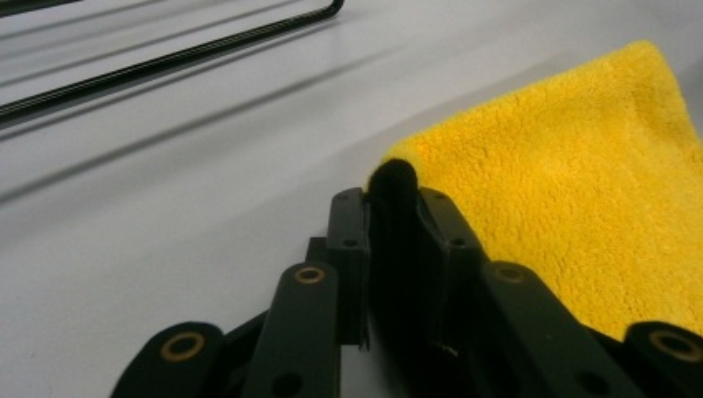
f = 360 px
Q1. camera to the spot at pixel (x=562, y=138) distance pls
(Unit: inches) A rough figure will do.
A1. It's roughly 6 inches from the lens.

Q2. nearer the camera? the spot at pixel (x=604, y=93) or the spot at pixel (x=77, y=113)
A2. The spot at pixel (x=77, y=113).

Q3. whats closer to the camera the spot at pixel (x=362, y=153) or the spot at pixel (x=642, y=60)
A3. Closer: the spot at pixel (x=362, y=153)

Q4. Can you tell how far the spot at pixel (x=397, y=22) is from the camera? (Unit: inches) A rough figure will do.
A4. 6 inches, roughly.

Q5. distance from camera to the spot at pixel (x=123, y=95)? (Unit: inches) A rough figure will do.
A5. Estimated at 5 inches.

